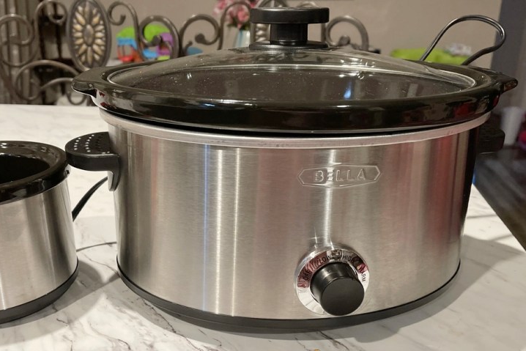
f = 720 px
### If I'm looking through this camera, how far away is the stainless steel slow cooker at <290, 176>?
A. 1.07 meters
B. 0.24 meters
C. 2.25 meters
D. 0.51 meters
D

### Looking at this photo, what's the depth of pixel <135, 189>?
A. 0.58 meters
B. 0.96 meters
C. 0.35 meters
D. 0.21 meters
A

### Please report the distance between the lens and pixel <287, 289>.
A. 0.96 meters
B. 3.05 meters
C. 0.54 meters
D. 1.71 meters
C

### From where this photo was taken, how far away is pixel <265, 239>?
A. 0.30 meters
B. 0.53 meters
B

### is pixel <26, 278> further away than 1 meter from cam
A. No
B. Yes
A

